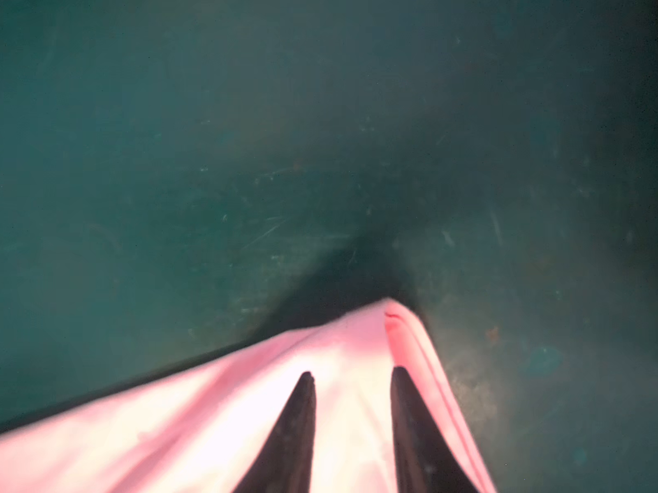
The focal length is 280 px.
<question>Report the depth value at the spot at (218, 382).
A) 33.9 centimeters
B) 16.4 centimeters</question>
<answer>B) 16.4 centimeters</answer>
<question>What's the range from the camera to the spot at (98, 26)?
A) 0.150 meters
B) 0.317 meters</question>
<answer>A) 0.150 meters</answer>
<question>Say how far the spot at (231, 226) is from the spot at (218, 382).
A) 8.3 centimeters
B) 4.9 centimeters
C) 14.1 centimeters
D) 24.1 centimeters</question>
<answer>A) 8.3 centimeters</answer>
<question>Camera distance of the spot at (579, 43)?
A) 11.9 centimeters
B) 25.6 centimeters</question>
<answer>A) 11.9 centimeters</answer>
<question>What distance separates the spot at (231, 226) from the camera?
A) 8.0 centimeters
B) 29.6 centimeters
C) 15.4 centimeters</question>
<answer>C) 15.4 centimeters</answer>
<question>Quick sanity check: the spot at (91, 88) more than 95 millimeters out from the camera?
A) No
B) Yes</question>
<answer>B) Yes</answer>
